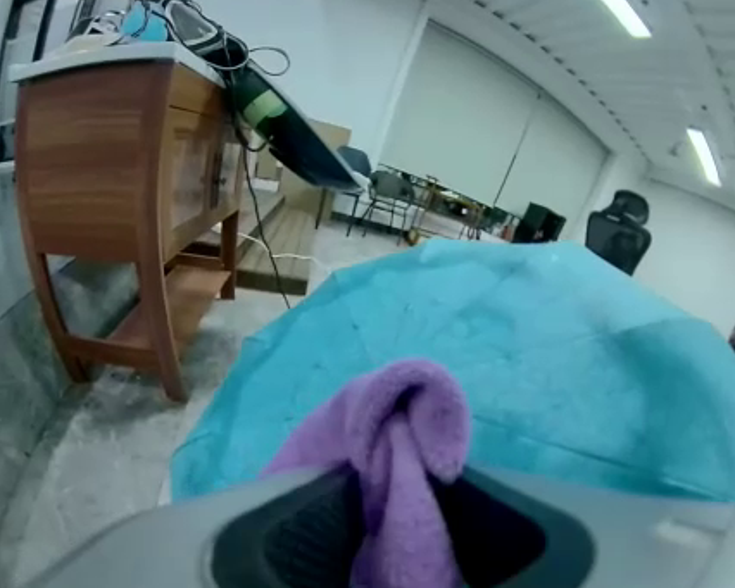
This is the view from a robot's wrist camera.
The distance separating the cloth at (408, 456) and the spot at pixel (354, 402) is roughly 2.5 centimetres.
By my estimate, the cloth at (408, 456) is 7.0 centimetres from the camera.
Seen from the camera, the spot at pixel (326, 245) lies at a depth of 210.4 centimetres.
The scene depth at the spot at pixel (442, 452) is 6.7 centimetres.
The photo places the spot at pixel (354, 402) at a depth of 8.4 centimetres.
The spot at pixel (190, 290) is at a depth of 85.5 centimetres.
